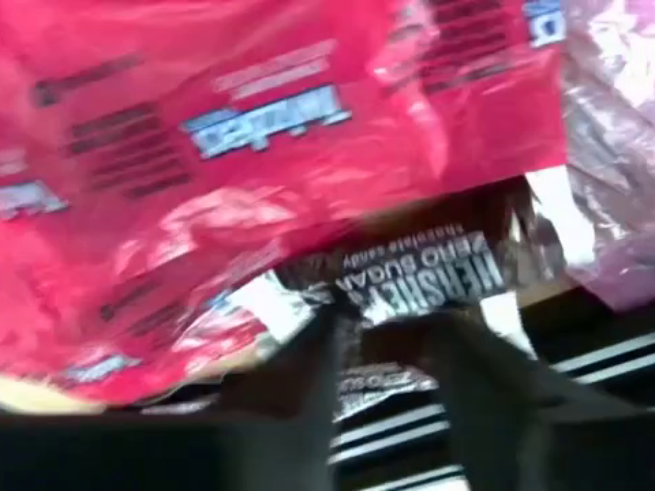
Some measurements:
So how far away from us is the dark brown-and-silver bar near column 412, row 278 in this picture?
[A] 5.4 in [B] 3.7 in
B

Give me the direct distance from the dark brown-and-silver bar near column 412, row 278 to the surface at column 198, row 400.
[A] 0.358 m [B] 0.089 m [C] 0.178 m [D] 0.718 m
B

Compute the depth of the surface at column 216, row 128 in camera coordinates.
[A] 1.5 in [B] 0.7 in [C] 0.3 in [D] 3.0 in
D

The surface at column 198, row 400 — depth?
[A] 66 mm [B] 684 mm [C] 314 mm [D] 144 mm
D

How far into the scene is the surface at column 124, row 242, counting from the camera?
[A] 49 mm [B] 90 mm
B

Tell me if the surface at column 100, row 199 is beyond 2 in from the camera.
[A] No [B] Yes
B

